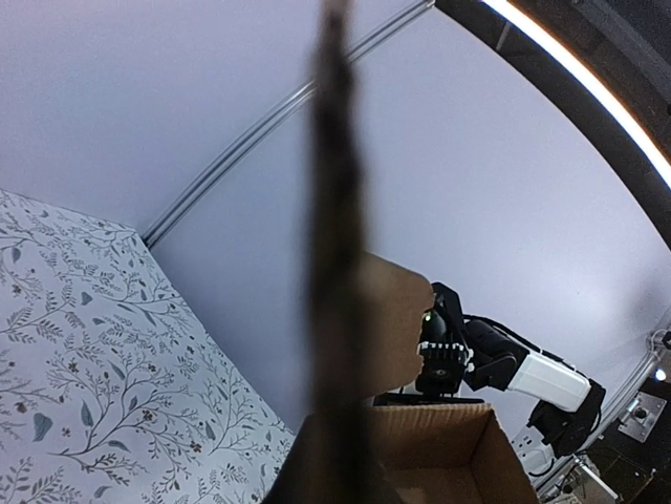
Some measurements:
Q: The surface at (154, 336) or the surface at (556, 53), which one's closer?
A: surface at (154, 336)
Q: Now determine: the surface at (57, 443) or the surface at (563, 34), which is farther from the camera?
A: surface at (563, 34)
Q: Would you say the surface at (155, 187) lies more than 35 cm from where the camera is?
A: yes
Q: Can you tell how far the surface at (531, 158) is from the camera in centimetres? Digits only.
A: 71.0
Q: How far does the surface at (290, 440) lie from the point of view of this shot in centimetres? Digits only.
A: 59.3
